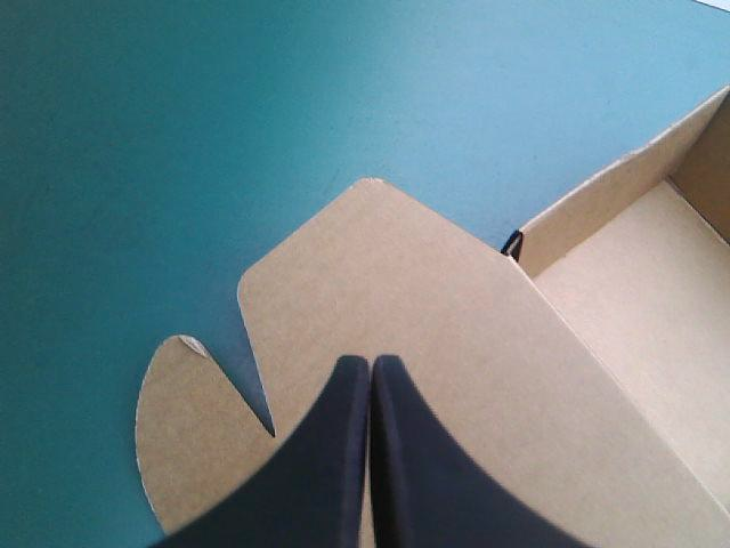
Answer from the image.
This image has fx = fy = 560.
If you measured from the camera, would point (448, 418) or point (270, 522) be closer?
I'd say point (270, 522).
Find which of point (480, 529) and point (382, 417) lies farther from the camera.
Probably point (382, 417).
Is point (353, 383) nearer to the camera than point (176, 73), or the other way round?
That's point (353, 383).
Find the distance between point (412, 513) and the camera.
That's 0.066 m.
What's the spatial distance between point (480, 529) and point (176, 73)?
Around 0.456 m.
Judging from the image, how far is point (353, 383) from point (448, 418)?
0.114 m
